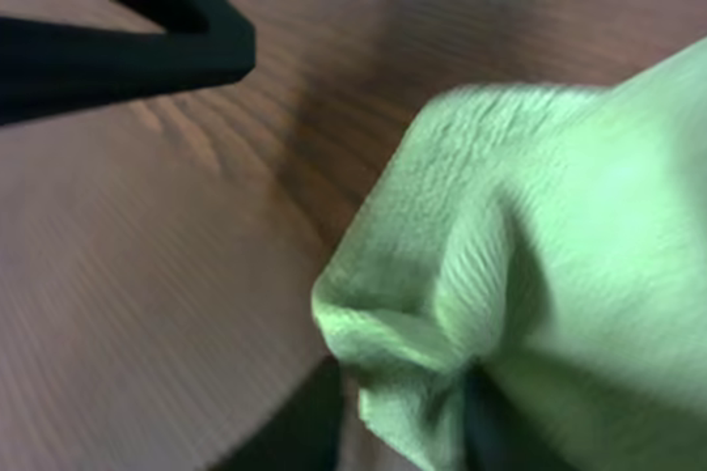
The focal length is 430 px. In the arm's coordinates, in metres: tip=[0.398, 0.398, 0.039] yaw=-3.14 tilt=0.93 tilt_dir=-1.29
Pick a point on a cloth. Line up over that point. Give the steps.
Cloth: pixel (580, 250)
Going straight down, the gripper lands at: (417, 395)
Gap right in the picture ~ 0.044 m
Gap up in the picture ~ 0.037 m
Picture right, in the arm's axes = (cos(yaw), sin(yaw)) = (cos(-3.14), sin(-3.14)) = (-1.000, -0.002)
Picture up, in the arm's axes = (-sin(yaw), cos(yaw)) = (0.002, -1.000)
Move = gap right * picture right + gap up * picture up = 0.044 * (-1.000, -0.002) + 0.037 * (0.002, -1.000) = (-0.044, -0.037) m
New position = tip + move = (0.398, 0.398) + (-0.044, -0.037) = (0.354, 0.361) m
Length of the move = sqrt((-0.044)**2 + (-0.037)**2) = 0.057 m
Lined up already (within 0.02 m)? 0.057 >= 0.02, so no
